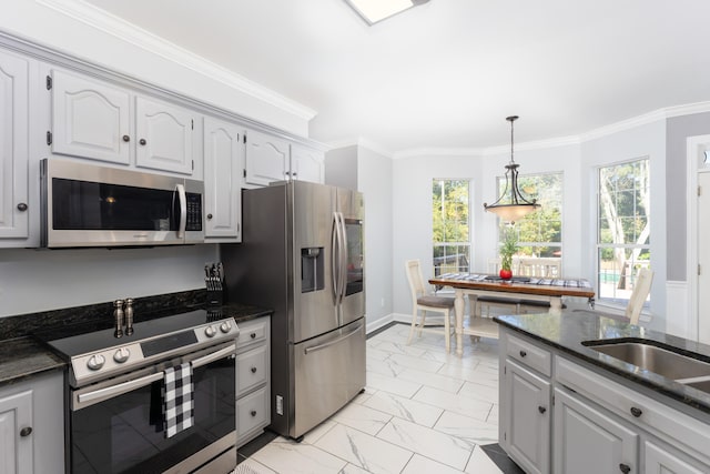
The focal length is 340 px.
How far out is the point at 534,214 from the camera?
198 inches

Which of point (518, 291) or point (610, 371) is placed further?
point (518, 291)

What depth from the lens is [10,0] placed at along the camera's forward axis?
174cm

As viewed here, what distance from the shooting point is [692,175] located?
11.7 ft

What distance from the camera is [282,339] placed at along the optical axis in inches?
94.4

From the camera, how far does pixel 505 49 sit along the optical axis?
2.44 metres

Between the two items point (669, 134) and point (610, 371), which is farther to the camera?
point (669, 134)

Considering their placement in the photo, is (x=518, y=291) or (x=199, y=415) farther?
(x=518, y=291)

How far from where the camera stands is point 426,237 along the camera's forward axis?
5.28m

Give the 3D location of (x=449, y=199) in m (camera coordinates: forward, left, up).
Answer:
(5.42, -1.52, 0.60)

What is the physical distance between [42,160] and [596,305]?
566cm

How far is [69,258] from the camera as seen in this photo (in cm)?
206

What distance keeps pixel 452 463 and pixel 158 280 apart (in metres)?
2.37

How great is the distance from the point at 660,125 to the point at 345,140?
3653mm

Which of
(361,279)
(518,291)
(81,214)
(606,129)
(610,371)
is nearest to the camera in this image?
(610,371)

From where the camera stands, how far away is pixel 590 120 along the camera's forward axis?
404 cm

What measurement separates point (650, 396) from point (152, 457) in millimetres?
2212

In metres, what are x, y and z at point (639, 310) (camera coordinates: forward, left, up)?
(3.19, -2.68, -0.69)

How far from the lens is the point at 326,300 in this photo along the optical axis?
8.49 feet

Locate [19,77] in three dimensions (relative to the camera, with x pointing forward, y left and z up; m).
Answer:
(1.60, 1.59, 0.76)

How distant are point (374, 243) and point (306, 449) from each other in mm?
3009

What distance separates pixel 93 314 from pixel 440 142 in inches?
176

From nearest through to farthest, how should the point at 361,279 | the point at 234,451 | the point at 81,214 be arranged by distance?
the point at 81,214 < the point at 234,451 < the point at 361,279
